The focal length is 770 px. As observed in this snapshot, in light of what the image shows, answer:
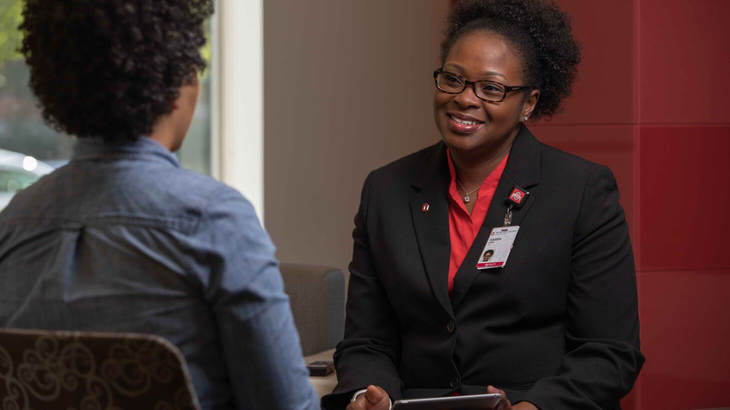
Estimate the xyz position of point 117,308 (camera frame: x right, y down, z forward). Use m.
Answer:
(-0.34, 0.14, 1.05)

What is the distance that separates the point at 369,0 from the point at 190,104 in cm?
324

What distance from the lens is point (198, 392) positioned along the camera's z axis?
1093 millimetres

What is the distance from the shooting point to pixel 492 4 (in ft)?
7.34

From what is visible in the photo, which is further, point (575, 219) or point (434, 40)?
point (434, 40)

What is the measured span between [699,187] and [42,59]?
8.84 feet

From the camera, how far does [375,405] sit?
1.87m

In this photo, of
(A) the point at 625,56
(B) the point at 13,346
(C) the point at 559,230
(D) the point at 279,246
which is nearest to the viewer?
(B) the point at 13,346

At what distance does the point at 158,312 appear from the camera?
1044mm

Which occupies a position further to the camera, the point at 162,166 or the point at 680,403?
the point at 680,403

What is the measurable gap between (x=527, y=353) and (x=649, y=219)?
1.36 metres

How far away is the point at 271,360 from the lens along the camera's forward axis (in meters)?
1.07

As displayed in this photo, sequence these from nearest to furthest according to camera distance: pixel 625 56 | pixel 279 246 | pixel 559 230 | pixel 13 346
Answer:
pixel 13 346
pixel 559 230
pixel 625 56
pixel 279 246

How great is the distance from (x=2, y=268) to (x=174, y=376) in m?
0.36

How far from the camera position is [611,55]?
121 inches

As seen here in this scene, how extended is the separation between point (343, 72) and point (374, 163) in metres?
0.53

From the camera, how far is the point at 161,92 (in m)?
1.11

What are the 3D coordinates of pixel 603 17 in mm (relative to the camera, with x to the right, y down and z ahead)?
(946, -745, 3070)

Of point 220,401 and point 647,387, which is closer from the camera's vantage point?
point 220,401

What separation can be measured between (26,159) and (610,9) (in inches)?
118

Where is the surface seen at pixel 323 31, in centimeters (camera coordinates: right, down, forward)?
(-22, -94, 419)

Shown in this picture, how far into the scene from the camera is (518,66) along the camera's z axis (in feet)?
6.93

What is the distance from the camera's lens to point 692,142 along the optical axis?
309cm
